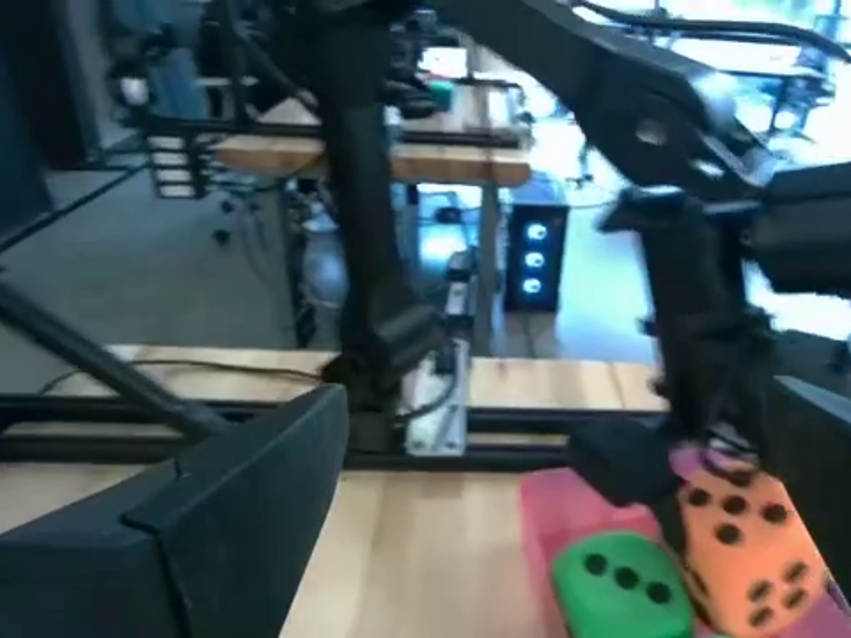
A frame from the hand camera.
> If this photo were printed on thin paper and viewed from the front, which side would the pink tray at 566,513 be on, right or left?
right
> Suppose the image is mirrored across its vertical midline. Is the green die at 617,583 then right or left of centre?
left
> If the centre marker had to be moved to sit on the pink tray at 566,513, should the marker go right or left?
right
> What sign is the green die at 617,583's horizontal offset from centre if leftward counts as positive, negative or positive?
negative
